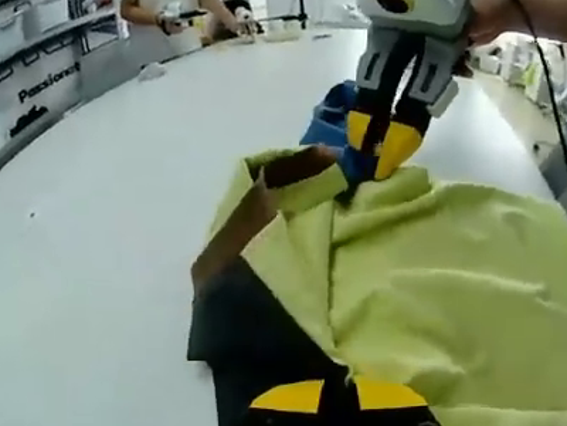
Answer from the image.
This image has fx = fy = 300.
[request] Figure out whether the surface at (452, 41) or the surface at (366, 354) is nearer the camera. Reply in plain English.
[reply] It's the surface at (366, 354).
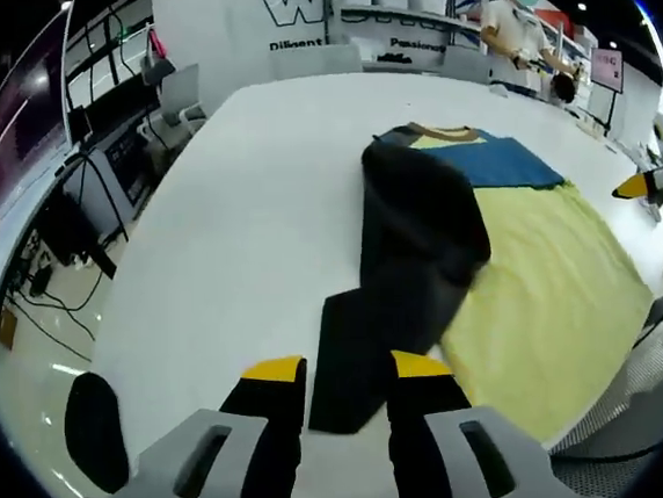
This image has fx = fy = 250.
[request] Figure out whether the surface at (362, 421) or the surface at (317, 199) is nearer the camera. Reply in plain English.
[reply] It's the surface at (362, 421).
